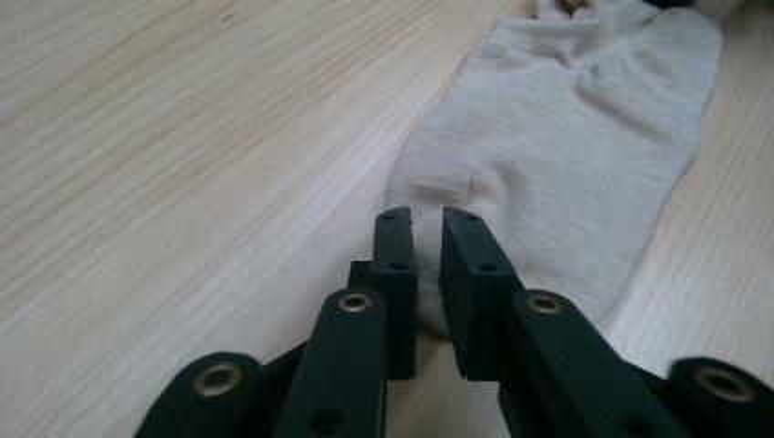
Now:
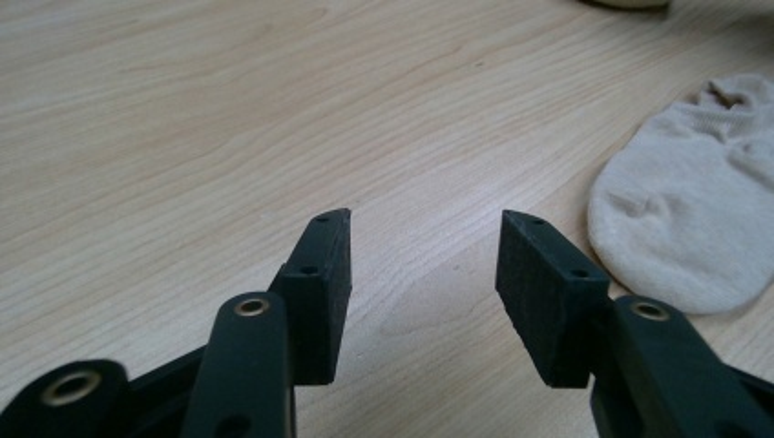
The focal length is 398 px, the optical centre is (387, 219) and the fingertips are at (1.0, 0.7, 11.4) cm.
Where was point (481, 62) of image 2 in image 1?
[231, 14]
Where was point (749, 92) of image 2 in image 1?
out of view
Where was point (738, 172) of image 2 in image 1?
[588, 106]
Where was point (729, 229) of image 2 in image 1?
[578, 201]
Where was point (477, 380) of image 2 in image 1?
out of view
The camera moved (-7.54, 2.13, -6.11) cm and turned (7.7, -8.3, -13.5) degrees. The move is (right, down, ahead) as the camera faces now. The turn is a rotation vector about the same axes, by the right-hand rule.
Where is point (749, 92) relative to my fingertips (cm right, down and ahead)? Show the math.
In image 1: out of view, so can't triangulate
Estimated depth: about 22.2 cm
Right of the camera: about 20.4 cm
Down from the camera: about -7.2 cm
Offset = (right, down, depth) - fingertips = (20.4, -7.2, 22.2) - (1.0, 0.7, 11.4) = (19.4, -7.9, 10.8) cm
Between the fingers? no
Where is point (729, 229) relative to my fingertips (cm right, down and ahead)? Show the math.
In image 1: (578, 201)
Lens distortion: small
Without the rotation = (578, 201) rotated by (-7.7, 8.3, 13.5) degrees = (649, 312)
Disparity in y = 312 - 229 = 83 px
Pixels from centre = 312 - 219 = 93 px
Depth = (focal length * move down - pixels from centre * move ahead) / disparity = (398 * 2.13 - 93 * (-6.11)) / 83 = (847.74 - (-568.23)) / 83 = 1415.97 / 83 = 17.1 cm
Right of the camera: about 14.9 cm
Down from the camera: about 0.4 cm
Offset = (right, down, depth) - fingertips = (14.9, 0.4, 17.1) - (1.0, 0.7, 11.4) = (13.9, -0.3, 5.7) cm
Between the fingers? no
